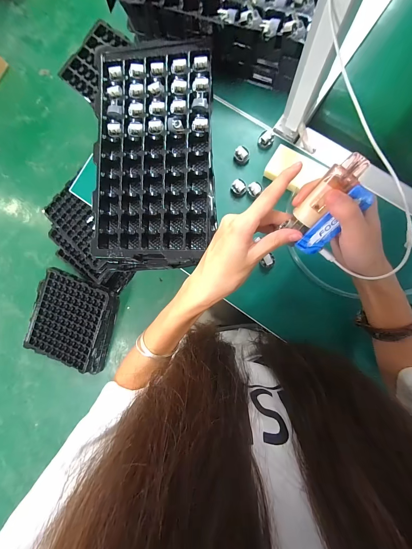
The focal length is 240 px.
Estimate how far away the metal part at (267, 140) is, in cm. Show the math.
Edge pixels: (266, 130), (266, 150)
Real size ≈ 3.6 cm
Size in pixels = 150 − 130 = 20 px
Depth = focal length × real size / size in pixels = 240 × 3.6 / 20 = 43.2 cm
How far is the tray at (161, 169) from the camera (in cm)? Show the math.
Edge pixels: (154, 41), (154, 268)
Real size ≈ 39.3 cm
Size in pixels = 268 − 41 = 227 px
Depth = focal length × real size / size in pixels = 240 × 39.3 / 227 = 41.6 cm
